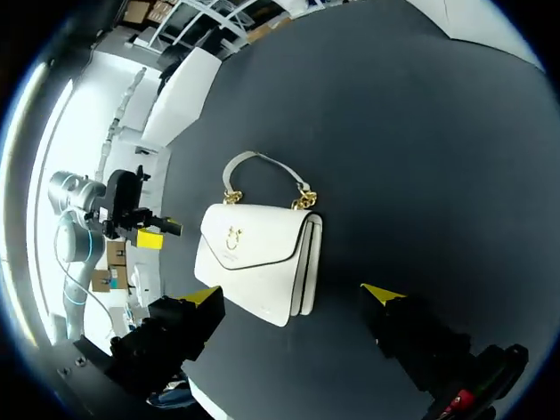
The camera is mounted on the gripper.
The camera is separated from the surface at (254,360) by 26.4 centimeters.
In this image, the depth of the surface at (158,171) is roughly 75.4 centimeters.
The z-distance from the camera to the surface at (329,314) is 20.2 centimeters.
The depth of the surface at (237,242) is 23.5 centimeters.
